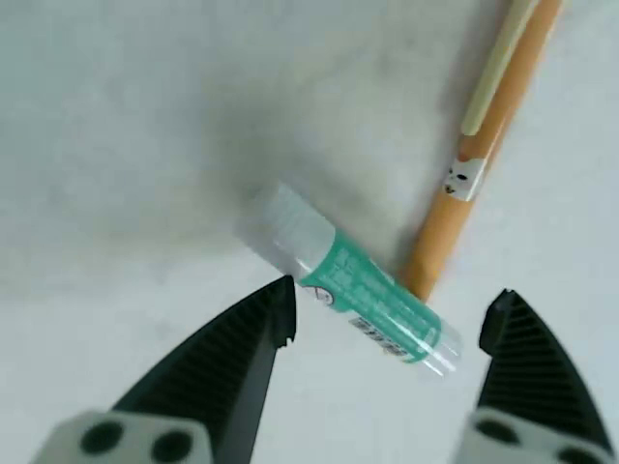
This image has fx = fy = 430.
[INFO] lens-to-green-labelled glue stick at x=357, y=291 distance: 14.2 centimeters.
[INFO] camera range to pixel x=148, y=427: 7.7 centimeters.
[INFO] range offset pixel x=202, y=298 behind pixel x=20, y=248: 2.8 centimeters.
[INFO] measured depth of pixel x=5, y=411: 17.4 centimeters.
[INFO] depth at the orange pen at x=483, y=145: 15.4 centimeters.
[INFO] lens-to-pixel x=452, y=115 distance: 16.0 centimeters.
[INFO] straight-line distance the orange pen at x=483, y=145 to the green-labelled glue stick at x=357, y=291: 6.8 centimeters.
